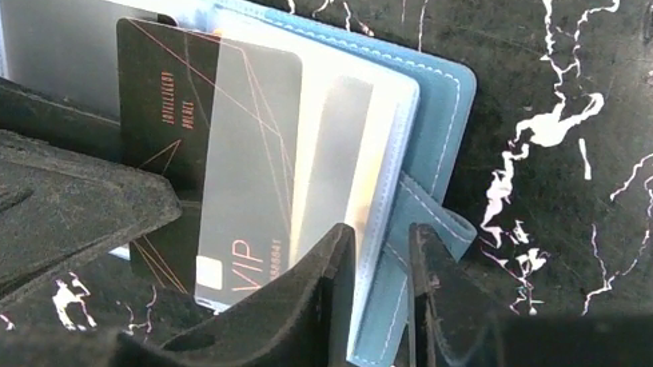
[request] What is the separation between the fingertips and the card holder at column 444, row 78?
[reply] 4.4 cm.
